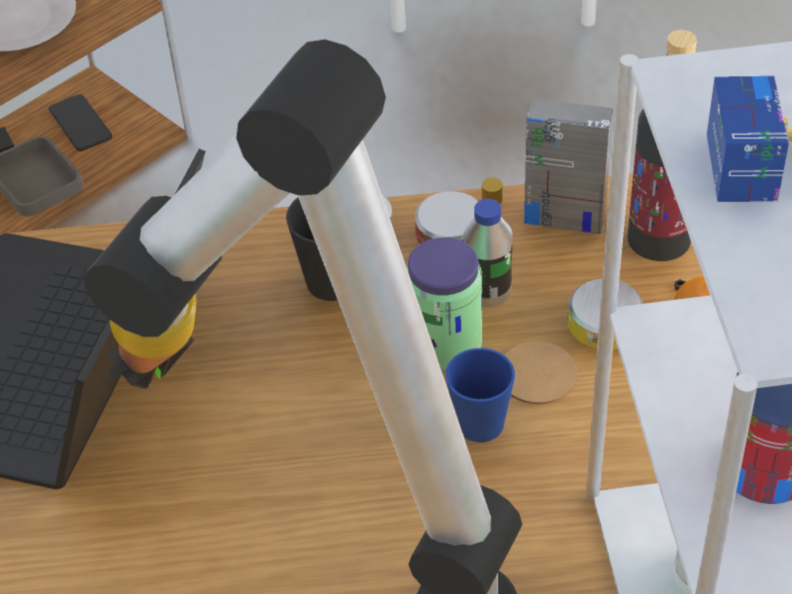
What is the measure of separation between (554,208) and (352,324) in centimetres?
69.4

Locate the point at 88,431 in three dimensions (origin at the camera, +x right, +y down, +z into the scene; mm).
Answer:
(-331, 144, 1676)

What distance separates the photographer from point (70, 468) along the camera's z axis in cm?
165.5

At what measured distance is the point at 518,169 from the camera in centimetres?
284.2

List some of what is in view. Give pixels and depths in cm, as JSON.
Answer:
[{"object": "laptop", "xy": [51, 356], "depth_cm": 176.5}, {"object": "box", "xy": [566, 164], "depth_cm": 180.6}]

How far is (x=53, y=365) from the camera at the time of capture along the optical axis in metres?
1.756

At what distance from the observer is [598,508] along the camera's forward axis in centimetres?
160.1

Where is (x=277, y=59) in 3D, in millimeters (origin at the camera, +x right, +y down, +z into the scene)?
(-234, -470, 3086)

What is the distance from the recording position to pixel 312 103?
1.071m

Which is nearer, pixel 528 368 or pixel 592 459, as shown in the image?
pixel 592 459

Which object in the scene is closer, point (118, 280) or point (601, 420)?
point (118, 280)

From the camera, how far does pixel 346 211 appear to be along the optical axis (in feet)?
3.719

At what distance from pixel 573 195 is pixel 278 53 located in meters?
1.384

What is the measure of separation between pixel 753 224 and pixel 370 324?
0.307 metres

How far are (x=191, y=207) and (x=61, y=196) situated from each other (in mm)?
1721

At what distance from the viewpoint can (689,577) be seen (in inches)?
47.75

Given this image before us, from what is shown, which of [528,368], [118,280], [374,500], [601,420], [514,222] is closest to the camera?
[118,280]

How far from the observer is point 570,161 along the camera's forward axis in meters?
1.801
